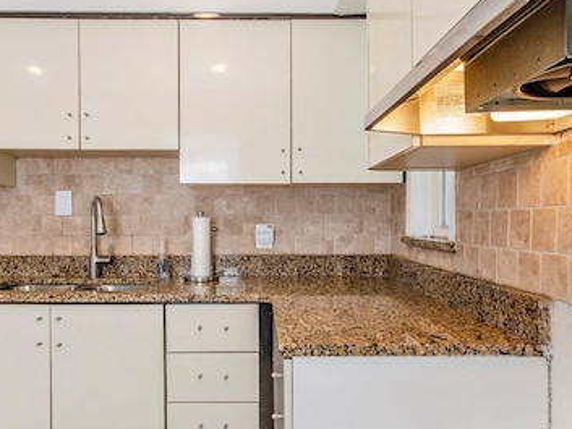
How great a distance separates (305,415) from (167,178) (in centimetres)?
185

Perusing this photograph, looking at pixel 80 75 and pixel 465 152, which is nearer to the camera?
pixel 465 152

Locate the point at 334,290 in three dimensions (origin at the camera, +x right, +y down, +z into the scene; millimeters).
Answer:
(194, 310, 2463)

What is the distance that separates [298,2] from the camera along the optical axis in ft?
8.81

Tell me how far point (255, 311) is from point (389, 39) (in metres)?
1.11

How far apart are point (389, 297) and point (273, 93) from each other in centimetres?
103

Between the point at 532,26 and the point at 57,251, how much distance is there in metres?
2.47

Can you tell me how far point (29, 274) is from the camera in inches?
111

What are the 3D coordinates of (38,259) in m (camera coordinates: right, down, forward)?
(-1.18, 0.22, 2.84)

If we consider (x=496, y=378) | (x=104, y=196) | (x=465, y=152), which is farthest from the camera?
(x=104, y=196)

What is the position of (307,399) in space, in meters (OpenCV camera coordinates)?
(0.04, 0.39, 1.28)

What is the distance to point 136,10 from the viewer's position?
264 cm

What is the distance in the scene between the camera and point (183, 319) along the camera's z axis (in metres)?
2.27

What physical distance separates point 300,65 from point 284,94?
141mm

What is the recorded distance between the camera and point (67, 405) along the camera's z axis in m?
2.24

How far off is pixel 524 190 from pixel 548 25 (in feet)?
2.52

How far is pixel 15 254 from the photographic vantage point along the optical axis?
2.85 meters

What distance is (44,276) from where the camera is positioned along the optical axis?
2.83 m

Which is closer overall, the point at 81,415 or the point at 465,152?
the point at 465,152

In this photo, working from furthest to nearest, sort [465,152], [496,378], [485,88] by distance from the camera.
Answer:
[465,152] → [496,378] → [485,88]

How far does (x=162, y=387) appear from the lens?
89.1 inches

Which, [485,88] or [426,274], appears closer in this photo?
[485,88]

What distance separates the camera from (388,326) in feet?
5.05
